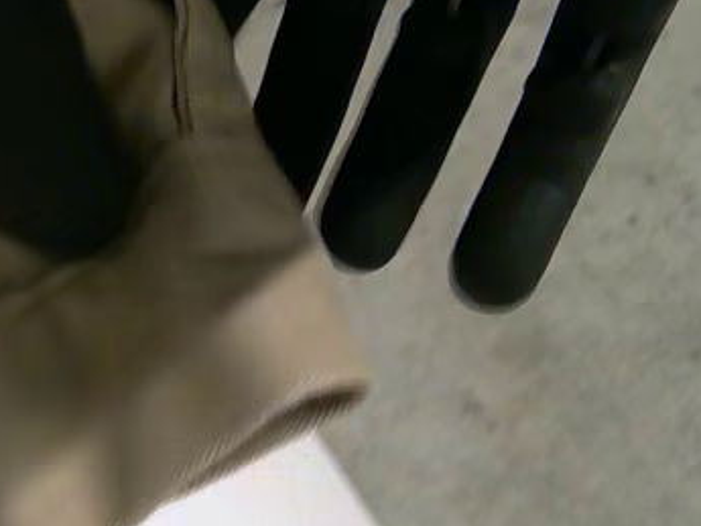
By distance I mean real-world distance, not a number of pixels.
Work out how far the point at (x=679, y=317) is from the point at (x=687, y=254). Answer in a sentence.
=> The real-world distance between the point at (x=679, y=317) and the point at (x=687, y=254) is approximately 4.2 centimeters.
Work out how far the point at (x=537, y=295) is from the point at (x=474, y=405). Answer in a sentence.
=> The real-world distance between the point at (x=537, y=295) and the point at (x=474, y=405) is approximately 8.8 centimeters.
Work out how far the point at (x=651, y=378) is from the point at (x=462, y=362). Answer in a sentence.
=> The real-world distance between the point at (x=651, y=378) and the point at (x=462, y=362) is approximately 12.3 centimeters.
